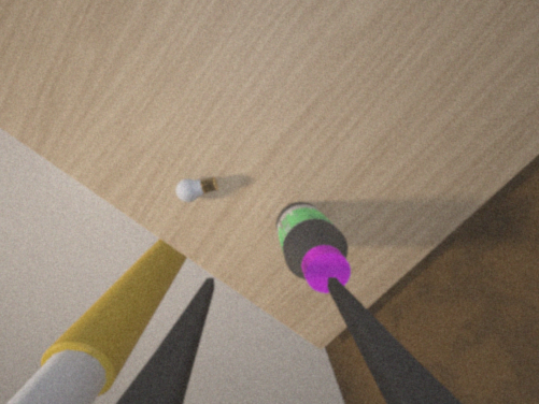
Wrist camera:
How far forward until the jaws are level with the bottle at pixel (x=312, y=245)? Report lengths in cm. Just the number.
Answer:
3.2
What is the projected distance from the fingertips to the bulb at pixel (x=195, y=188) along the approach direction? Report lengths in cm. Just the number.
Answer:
10.2
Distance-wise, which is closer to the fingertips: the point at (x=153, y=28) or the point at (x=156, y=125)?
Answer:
point at (x=156, y=125)
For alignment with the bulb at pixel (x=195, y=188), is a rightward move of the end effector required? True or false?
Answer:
false
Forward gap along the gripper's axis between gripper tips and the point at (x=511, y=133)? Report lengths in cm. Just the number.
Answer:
12.3
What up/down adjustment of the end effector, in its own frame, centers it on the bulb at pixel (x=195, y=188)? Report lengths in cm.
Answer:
up by 3.9
